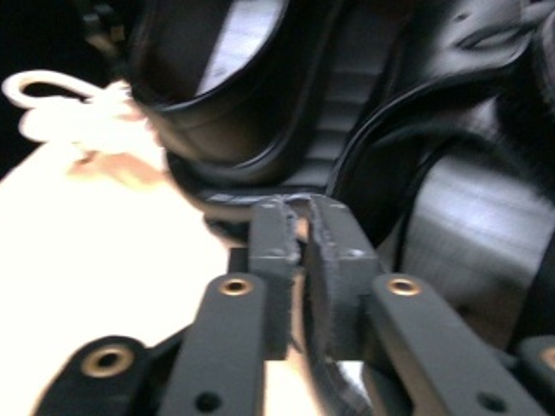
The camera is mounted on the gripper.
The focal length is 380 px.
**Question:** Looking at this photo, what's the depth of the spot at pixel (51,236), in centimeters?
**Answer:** 38 centimeters.

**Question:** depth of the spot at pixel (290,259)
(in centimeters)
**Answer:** 8 centimeters.

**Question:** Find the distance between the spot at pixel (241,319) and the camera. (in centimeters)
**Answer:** 6 centimeters.

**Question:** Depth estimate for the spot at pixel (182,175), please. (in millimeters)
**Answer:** 249 millimeters.

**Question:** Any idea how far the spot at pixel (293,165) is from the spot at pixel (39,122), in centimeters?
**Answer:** 29 centimeters.

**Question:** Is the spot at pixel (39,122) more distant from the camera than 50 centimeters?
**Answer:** No.

